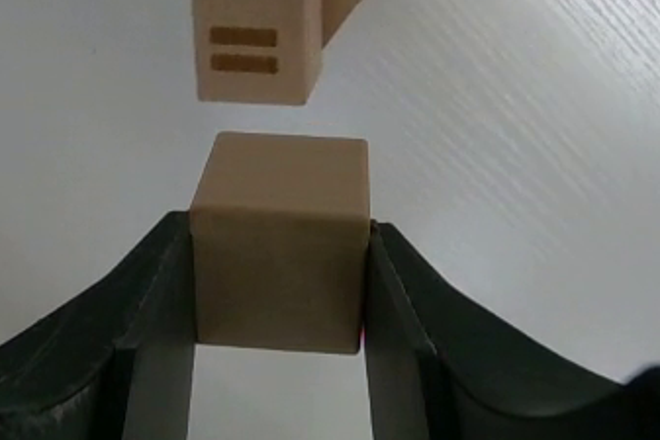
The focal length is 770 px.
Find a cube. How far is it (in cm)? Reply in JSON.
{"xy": [282, 202], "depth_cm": 12.8}
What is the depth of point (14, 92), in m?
0.357
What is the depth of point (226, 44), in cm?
20.0
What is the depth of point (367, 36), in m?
0.315
